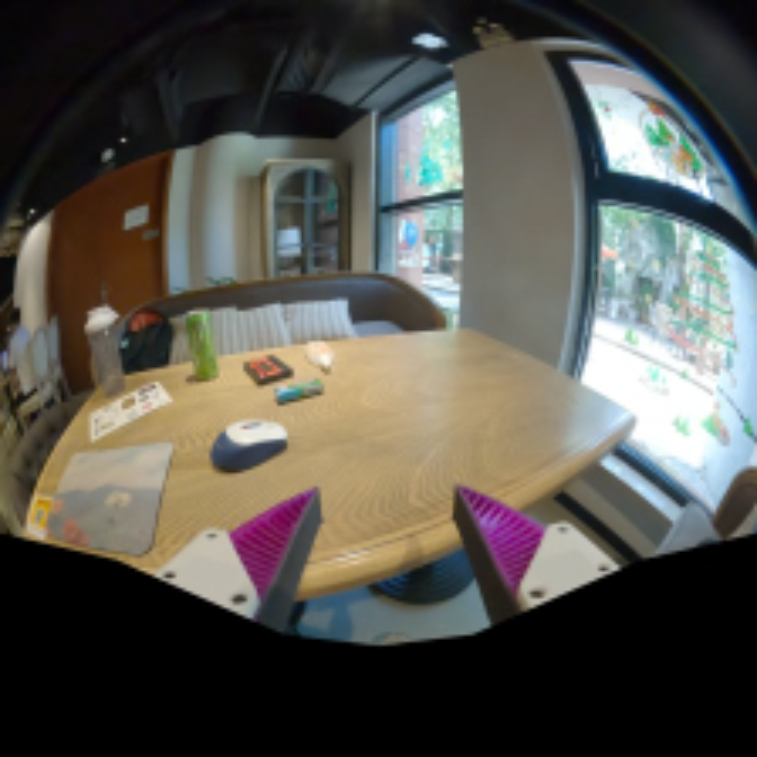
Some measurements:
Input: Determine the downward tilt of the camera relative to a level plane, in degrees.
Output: 25
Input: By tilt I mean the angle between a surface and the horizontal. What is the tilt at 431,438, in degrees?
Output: 0
